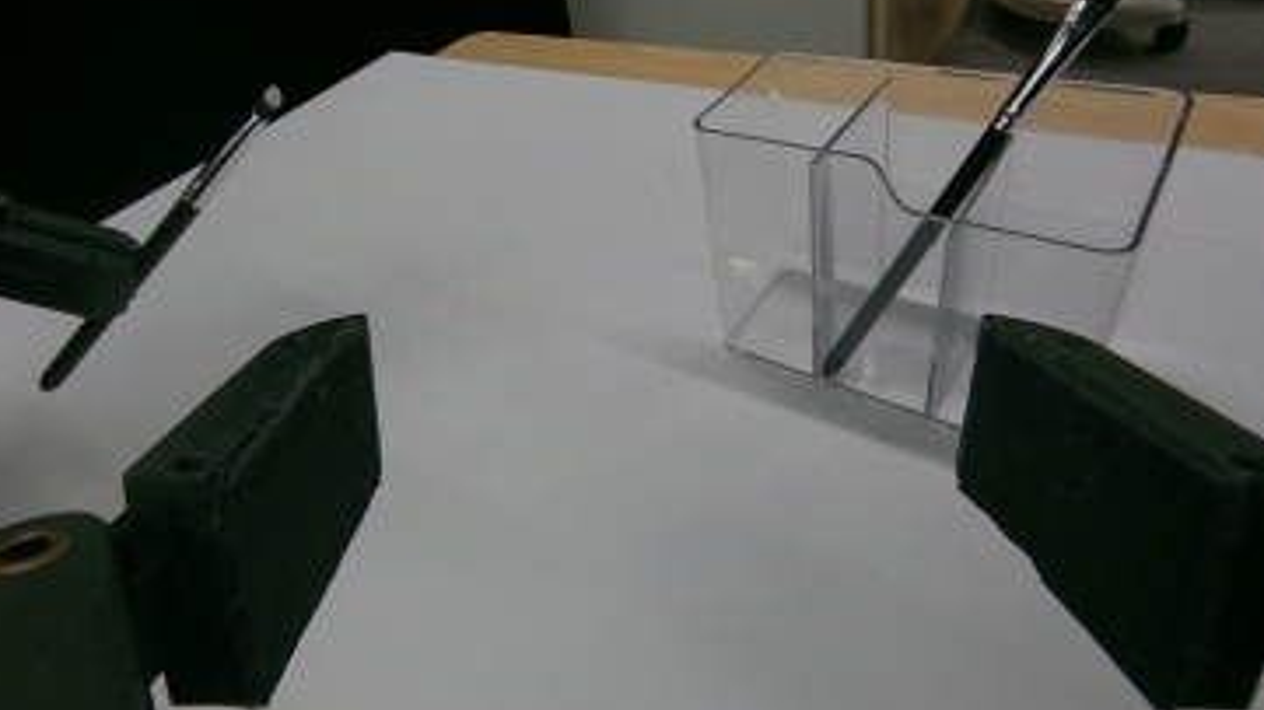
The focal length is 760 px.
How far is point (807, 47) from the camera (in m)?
1.564
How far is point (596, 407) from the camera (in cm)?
30.0
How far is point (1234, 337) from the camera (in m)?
0.265
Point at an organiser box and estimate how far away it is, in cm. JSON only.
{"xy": [828, 222], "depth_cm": 23.6}
